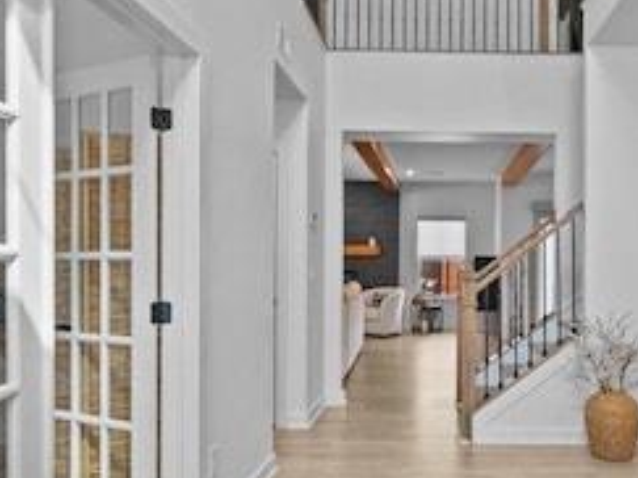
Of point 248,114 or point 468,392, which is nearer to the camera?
point 248,114

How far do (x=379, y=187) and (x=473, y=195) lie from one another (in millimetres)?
1738

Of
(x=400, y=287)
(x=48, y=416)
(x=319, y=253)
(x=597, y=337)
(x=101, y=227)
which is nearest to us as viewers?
(x=48, y=416)

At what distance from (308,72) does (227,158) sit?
6.89ft

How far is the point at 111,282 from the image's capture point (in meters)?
3.19

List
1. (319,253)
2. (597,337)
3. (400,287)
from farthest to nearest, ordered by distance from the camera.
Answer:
(400,287) → (319,253) → (597,337)

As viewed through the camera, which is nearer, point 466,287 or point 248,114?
point 248,114

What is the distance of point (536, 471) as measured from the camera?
4.25 m

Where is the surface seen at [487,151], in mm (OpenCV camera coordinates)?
(2129, -1089, 9525)

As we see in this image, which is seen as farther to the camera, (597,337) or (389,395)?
(389,395)

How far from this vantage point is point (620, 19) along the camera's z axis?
174 inches

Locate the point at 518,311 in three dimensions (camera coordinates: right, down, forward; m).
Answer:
(1.53, 0.55, 5.72)

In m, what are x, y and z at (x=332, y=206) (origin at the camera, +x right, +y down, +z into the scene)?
(0.15, -0.25, 6.26)

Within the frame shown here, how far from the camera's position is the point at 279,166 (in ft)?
18.1

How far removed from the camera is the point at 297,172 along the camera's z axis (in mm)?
5478

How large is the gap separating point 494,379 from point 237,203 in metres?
2.80

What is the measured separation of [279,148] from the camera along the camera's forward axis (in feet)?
18.1

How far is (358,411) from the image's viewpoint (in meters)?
6.13

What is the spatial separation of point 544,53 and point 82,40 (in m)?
3.79

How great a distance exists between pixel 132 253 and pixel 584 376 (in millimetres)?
3091

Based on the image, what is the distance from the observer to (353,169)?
482 inches

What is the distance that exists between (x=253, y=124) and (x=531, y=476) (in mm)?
2395

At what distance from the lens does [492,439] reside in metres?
4.96
